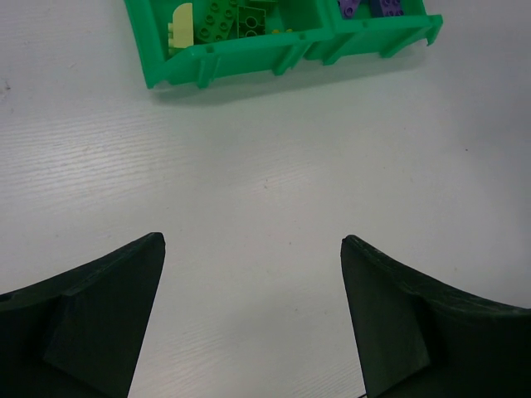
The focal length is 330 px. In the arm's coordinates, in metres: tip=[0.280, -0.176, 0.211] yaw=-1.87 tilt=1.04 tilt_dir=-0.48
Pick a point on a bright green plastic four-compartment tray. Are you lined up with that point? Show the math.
Bright green plastic four-compartment tray: pixel (323, 36)
Going straight down, the gripper lands at: (199, 243)
Gap right in the image ≈ 0.099 m
Gap up in the image ≈ 0.195 m
Image right, in the arm's axes = (cos(yaw), sin(yaw)) = (cos(-1.87), sin(-1.87)) = (-0.295, -0.956)
Image up, in the arm's axes = (-sin(yaw), cos(yaw)) = (0.956, -0.295)
Move = gap right · image right + gap up · image up = 0.099 · (-0.295, -0.956) + 0.195 · (0.956, -0.295) = (0.157, -0.152) m
New position = tip + move = (0.280, -0.176) + (0.157, -0.152) = (0.437, -0.328) m
Distance to move = √(0.157² + (-0.152)²) = 0.219 m
Lined up (within 0.02 m)? 0.219 ≥ 0.02, so no
